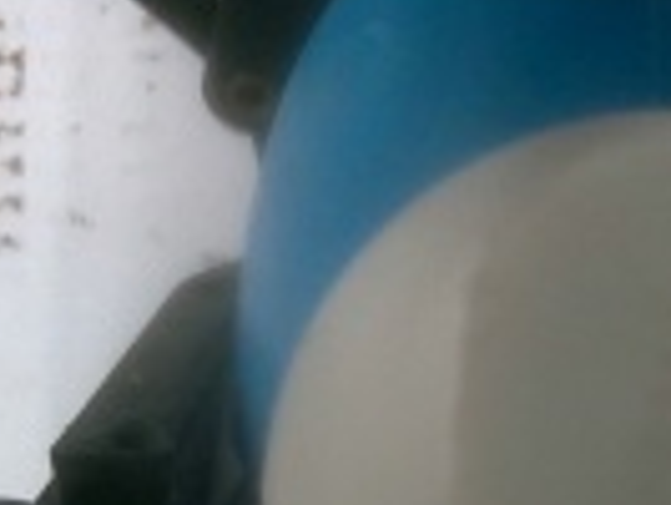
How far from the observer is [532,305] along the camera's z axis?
6.0cm

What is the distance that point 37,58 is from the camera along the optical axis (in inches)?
13.81

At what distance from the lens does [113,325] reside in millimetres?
346

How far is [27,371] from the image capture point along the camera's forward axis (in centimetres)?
35.1

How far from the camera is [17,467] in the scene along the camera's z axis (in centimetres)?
35.1

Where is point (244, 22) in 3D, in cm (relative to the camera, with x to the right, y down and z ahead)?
(-0.9, -2.4, 11.8)

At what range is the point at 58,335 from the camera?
34.9 centimetres

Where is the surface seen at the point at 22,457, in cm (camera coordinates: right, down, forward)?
(-9.5, 6.3, 35.1)

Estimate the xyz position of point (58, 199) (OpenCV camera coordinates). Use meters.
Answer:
(-0.083, -0.016, 0.349)

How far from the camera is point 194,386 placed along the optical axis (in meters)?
0.084

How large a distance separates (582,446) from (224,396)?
3.6 cm

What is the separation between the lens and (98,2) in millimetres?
347

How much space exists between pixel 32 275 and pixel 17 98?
0.054 meters

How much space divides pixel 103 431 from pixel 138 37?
282 mm

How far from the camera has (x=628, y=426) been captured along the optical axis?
0.191ft

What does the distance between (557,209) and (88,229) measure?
30.0 cm
